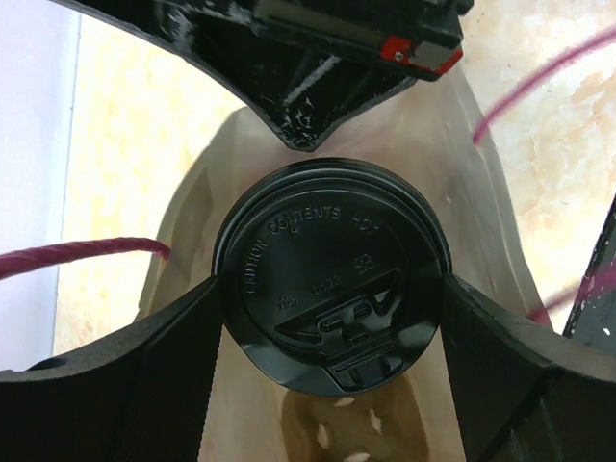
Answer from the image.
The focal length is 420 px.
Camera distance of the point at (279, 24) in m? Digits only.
0.087

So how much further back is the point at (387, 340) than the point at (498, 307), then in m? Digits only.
0.040

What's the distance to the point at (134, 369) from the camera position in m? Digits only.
0.081

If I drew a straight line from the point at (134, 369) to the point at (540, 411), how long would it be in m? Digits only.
0.076

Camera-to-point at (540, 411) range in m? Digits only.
0.073

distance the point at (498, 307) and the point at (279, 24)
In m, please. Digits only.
0.087

